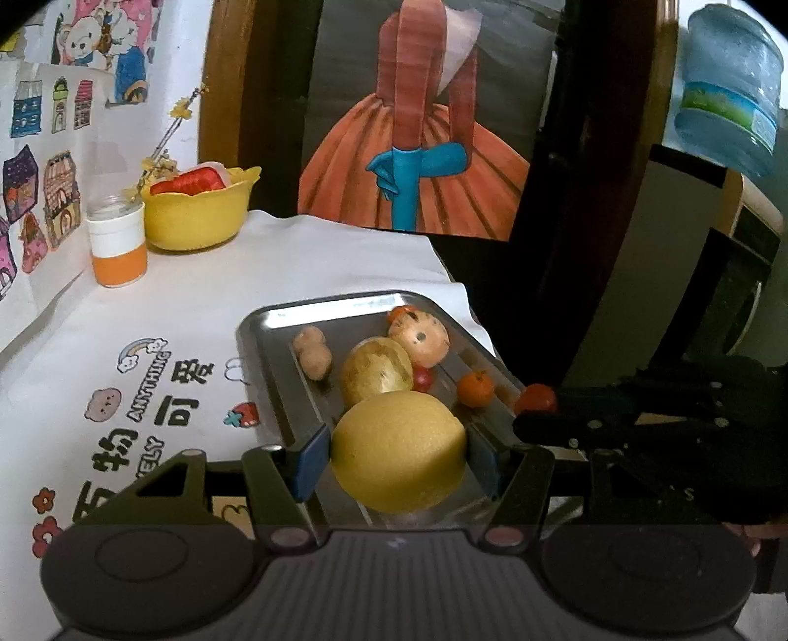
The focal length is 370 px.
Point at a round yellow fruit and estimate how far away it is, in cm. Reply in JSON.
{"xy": [376, 366], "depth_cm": 24.4}
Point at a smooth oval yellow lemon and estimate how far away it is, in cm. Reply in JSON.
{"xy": [398, 448], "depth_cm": 13.9}
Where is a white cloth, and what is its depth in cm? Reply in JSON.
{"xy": [192, 301], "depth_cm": 36.3}
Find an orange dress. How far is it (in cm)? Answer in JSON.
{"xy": [477, 201], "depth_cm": 92.3}
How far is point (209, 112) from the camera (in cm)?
48.7
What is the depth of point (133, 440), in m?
0.205
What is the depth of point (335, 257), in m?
0.510
